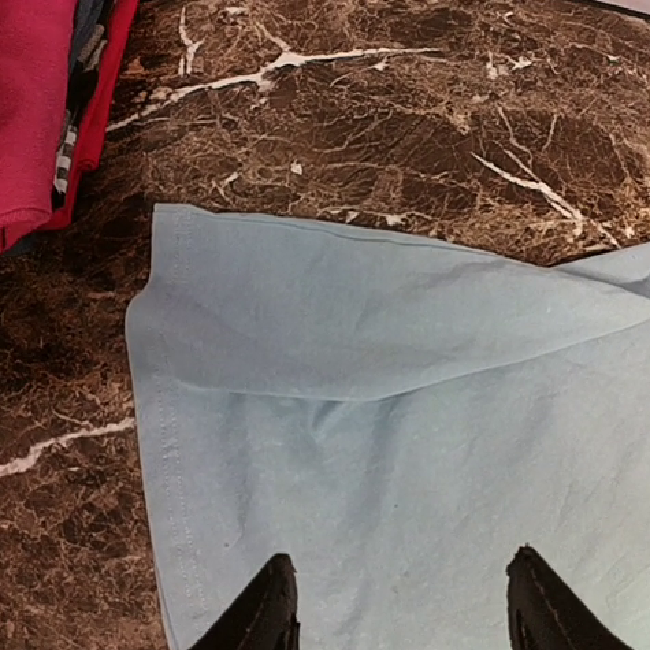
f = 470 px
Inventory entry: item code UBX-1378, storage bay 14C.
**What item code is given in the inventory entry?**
The item code is UBX-1378.

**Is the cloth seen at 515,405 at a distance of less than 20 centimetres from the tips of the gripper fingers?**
yes

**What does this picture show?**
It shows a light blue piece of fabric, partly folded over, on a dark brown surface with white veins, with some red fabric at the upper left.

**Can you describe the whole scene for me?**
A pale blue cloth with stitched edges is spread over a brown marble-patterned surface, its top edge folded over. Bright red fabric sits in the upper left corner with some darker and patterned material beside it. The tips of two black gripper fingers reach in from the bottom.

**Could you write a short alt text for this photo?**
A pale blue cloth with a folded edge lies on a brown marbled surface in front of two dark gripper fingers.

